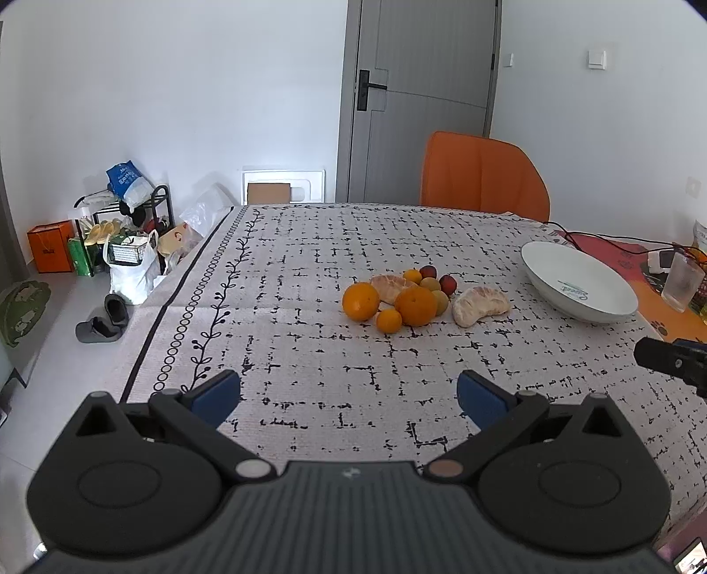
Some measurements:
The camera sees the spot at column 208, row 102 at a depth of 1422 millimeters.
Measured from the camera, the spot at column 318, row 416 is 230 millimeters away.
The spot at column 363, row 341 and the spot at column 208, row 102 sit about 1734 millimeters from each other.
